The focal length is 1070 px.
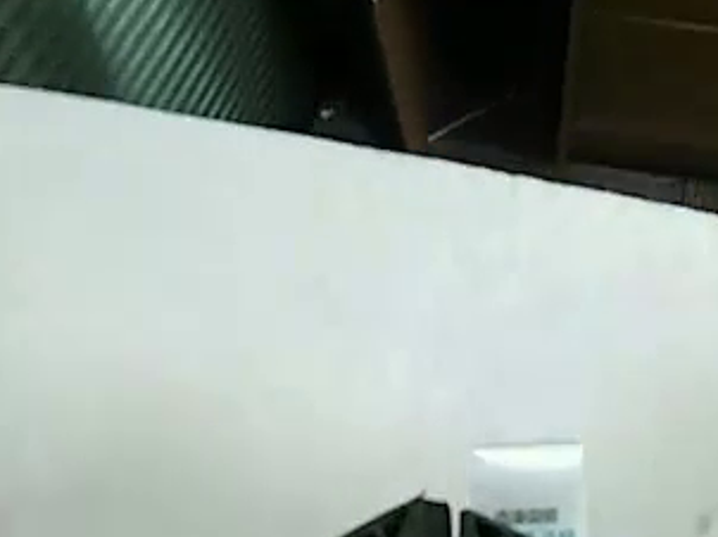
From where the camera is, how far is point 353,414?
0.316m

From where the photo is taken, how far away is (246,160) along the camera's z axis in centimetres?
38.1

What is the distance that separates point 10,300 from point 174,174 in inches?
2.66

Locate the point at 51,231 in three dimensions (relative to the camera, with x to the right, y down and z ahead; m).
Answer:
(-0.098, -0.011, 0.367)

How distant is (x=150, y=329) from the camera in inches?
13.39

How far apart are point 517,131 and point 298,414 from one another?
1.157 meters

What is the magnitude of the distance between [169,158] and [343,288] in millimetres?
83

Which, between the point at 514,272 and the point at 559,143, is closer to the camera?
the point at 514,272

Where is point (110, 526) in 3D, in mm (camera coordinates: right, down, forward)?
(-67, 71, 301)

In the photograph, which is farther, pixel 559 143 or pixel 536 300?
pixel 559 143

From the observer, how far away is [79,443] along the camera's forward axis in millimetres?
317

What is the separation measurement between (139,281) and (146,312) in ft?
0.041

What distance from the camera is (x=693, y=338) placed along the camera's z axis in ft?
1.059

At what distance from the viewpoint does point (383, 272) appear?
0.349 meters

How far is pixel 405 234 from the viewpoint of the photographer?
0.359m

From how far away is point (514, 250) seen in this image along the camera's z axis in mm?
350

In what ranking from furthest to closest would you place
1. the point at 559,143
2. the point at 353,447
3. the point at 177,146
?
the point at 559,143, the point at 177,146, the point at 353,447
